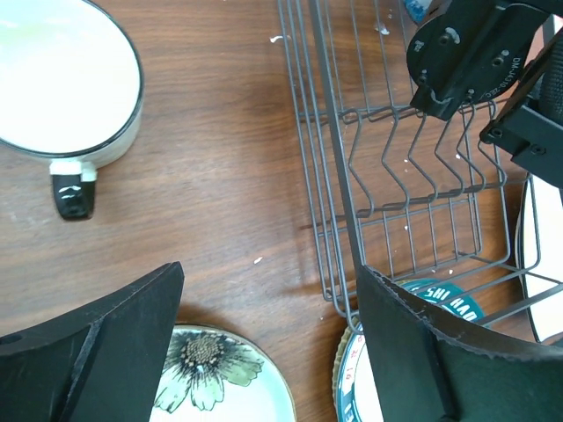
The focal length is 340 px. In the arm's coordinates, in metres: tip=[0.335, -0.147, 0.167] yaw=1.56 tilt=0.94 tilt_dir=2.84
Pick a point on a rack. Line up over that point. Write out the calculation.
Rack: pixel (413, 200)
Where the gripper would land: (208, 249)
Gap right in the image ≈ 0.226 m
Gap up in the image ≈ 0.050 m
Image right, in the arm's axes = (cos(yaw), sin(yaw)) = (cos(1.56), sin(1.56)) = (0.011, 1.000)
Image up, in the arm's axes = (-sin(yaw), cos(yaw)) = (-1.000, 0.011)
Move = gap right × image right + gap up × image up = 0.226 × (0.011, 1.000) + 0.050 × (-1.000, 0.011) = (-0.048, 0.227) m
Goal = tip + move = (0.335, -0.147) + (-0.048, 0.227) = (0.287, 0.080) m
Length of the move = √((-0.048)² + 0.227²) = 0.232 m
Already lined up (within 0.02 m)? 0.232 ≥ 0.02, so no
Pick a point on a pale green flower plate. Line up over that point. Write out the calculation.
Pale green flower plate: pixel (217, 377)
Where the gripper would land: (208, 249)
Gap right in the image ≈ 0.005 m
Gap up in the image ≈ -0.100 m
Image right, in the arm's axes = (cos(yaw), sin(yaw)) = (cos(1.56), sin(1.56)) = (0.011, 1.000)
Image up, in the arm's axes = (-sin(yaw), cos(yaw)) = (-1.000, 0.011)
Move = gap right × image right + gap up × image up = 0.005 × (0.011, 1.000) + (-0.100) × (-1.000, 0.011) = (0.100, 0.004) m
Goal = tip + move = (0.335, -0.147) + (0.100, 0.004) = (0.435, -0.143) m
Length of the move = √(0.100² + 0.004²) = 0.100 m
Already lined up (within 0.02 m)? 0.100 ≥ 0.02, so no
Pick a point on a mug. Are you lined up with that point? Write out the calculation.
Mug: pixel (73, 90)
Where the gripper would land: (208, 249)
Gap right in the image ≈ -0.088 m
Gap up in the image ≈ 0.092 m
Image right, in the arm's axes = (cos(yaw), sin(yaw)) = (cos(1.56), sin(1.56)) = (0.011, 1.000)
Image up, in the arm's axes = (-sin(yaw), cos(yaw)) = (-1.000, 0.011)
Move = gap right × image right + gap up × image up = -0.088 × (0.011, 1.000) + 0.092 × (-1.000, 0.011) = (-0.093, -0.087) m
Goal = tip + move = (0.335, -0.147) + (-0.093, -0.087) = (0.242, -0.234) m
Length of the move = √((-0.093)² + (-0.087)²) = 0.127 m
Lined up (within 0.02 m)? 0.127 ≥ 0.02, so no
